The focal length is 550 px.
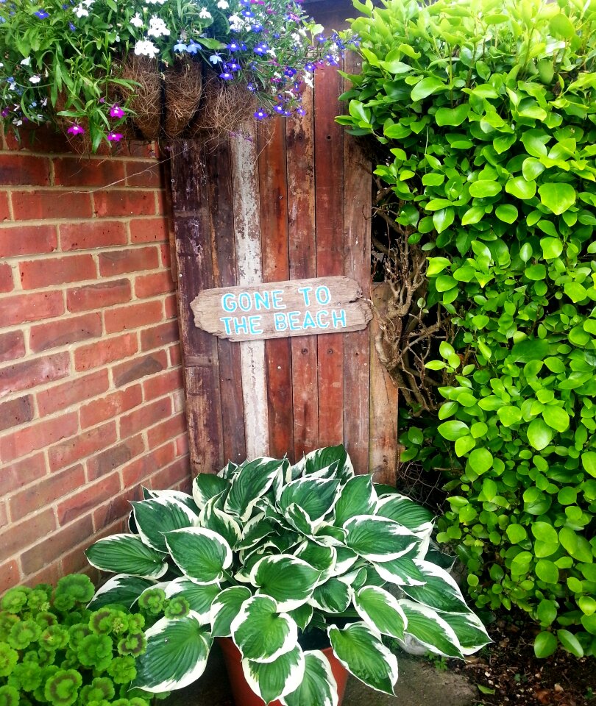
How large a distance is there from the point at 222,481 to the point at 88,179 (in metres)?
1.16

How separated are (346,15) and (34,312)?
75.2 inches

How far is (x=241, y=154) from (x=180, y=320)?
2.23ft

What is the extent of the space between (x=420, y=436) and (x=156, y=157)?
1485mm

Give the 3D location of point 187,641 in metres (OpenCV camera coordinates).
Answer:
(-0.31, 0.82, 1.57)

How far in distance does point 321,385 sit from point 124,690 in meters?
1.19

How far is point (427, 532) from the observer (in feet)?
6.16

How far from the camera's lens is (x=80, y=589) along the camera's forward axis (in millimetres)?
1517

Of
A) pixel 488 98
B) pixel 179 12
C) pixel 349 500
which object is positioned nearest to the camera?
pixel 179 12

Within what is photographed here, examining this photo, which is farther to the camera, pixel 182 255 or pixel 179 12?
pixel 182 255

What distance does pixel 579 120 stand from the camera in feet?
5.23

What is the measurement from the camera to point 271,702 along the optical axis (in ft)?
5.23

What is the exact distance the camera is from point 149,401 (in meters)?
2.13

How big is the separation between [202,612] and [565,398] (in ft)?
4.18

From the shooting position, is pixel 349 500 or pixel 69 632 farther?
pixel 349 500

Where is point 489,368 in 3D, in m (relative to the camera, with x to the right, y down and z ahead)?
(0.65, 0.05, 1.87)

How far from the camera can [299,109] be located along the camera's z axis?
1839 mm

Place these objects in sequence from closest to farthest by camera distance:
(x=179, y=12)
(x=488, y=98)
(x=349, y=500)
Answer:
(x=179, y=12) < (x=488, y=98) < (x=349, y=500)

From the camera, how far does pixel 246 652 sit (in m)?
1.50

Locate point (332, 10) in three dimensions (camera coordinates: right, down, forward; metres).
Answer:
(0.15, -1.51, 2.43)

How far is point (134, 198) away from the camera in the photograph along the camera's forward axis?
1989 mm

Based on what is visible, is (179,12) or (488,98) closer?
(179,12)

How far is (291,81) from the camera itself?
1.66 m
